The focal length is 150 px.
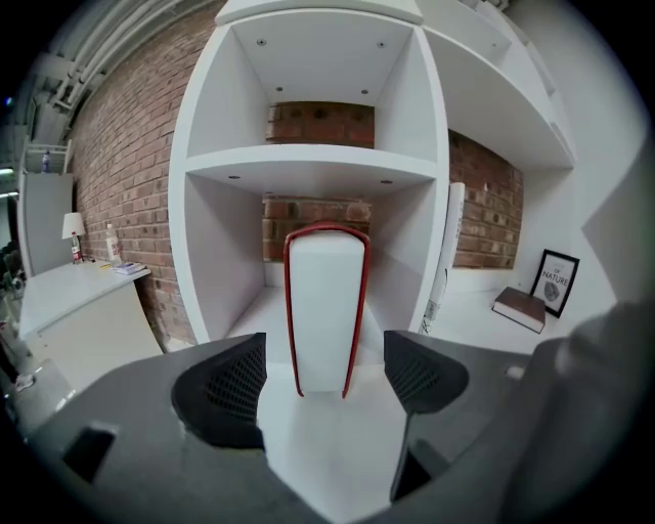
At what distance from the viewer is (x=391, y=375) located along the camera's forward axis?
0.249ft

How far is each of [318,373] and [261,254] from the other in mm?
304

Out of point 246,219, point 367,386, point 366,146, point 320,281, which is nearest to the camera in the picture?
point 320,281

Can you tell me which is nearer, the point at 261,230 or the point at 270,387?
the point at 270,387

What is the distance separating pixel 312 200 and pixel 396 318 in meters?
0.349

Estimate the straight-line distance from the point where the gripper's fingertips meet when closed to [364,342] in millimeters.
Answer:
151

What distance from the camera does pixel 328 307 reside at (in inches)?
3.99

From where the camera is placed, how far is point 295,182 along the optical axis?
0.208 meters

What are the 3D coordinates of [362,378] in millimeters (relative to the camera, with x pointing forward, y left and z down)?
(172, -46, 159)

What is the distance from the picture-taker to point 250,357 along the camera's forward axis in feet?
0.220

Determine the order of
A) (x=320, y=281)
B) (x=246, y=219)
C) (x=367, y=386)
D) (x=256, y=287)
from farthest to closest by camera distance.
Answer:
(x=256, y=287) → (x=246, y=219) → (x=367, y=386) → (x=320, y=281)

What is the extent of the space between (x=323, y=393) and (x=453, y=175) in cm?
65.2

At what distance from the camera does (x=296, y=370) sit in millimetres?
123

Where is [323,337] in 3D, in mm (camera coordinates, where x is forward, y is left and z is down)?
(108, 3, 59)

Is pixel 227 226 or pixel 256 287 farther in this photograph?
pixel 256 287

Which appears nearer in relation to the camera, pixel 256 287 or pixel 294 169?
pixel 294 169

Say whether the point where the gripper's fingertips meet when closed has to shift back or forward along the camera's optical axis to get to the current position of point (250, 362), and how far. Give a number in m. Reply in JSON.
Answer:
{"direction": "back", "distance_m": 0.044}

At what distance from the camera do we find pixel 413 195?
0.534 feet

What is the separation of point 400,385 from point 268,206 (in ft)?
1.485

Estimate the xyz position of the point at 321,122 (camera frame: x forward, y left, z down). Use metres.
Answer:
(0.350, 0.018, -0.384)

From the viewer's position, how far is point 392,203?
222 millimetres

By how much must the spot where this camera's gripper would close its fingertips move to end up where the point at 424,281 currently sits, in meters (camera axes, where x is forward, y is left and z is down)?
(0.037, -0.093, -0.029)

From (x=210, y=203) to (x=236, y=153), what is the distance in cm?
8.6

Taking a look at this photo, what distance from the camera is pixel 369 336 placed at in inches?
9.36

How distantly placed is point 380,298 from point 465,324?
249mm

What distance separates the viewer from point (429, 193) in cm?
13.5

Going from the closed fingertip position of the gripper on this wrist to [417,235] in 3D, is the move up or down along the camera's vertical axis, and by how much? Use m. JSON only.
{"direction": "up", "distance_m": 0.079}
